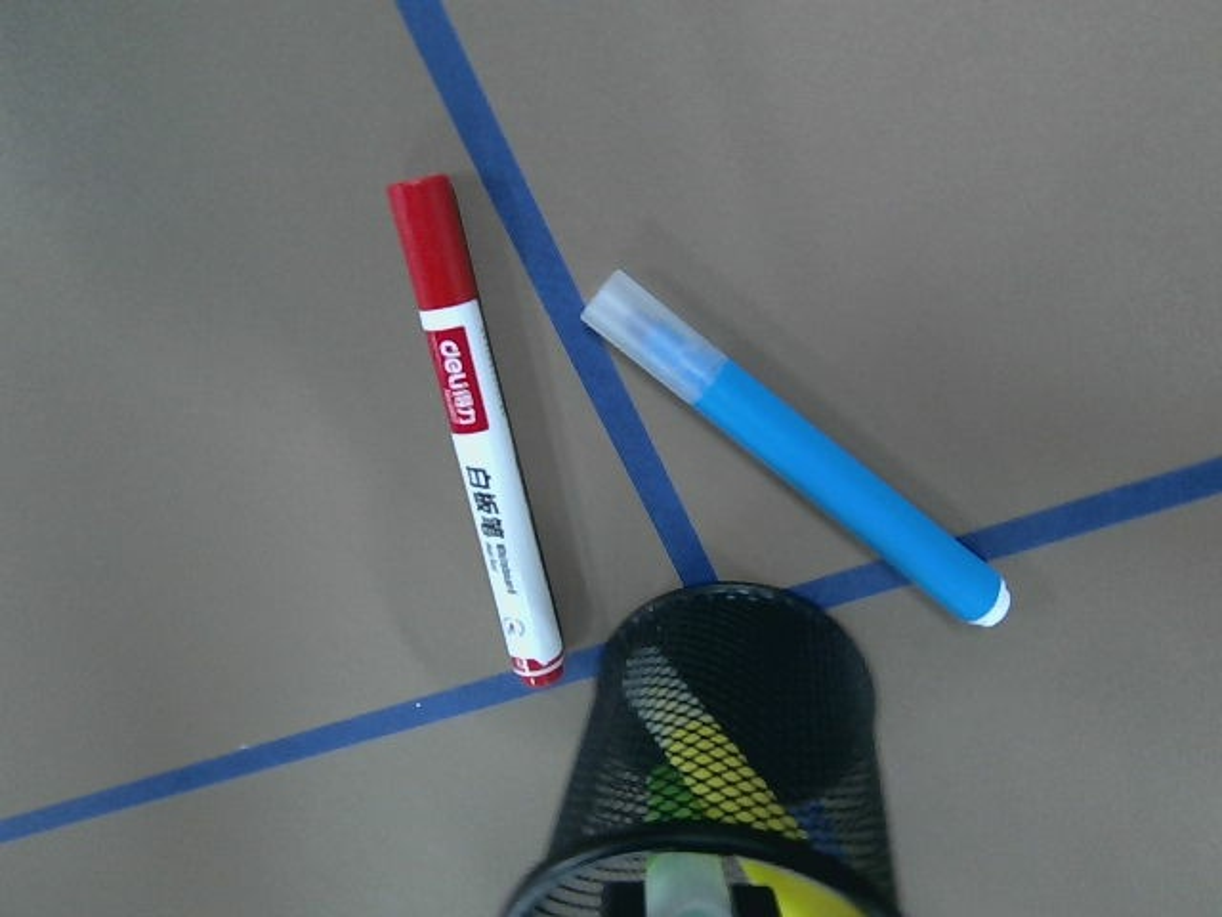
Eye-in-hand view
Query: Estimate the camera's range to the red cap at pixel (422, 201).
Result: 8.2 inches.
Query: teleop here, will the blue pen at pixel (625, 314) fit between the pads at 1 inch open? Answer yes or no.
Result: Yes.
Query: Distance of the blue pen at pixel (625, 314) from the lens?
Result: 8.4 inches.
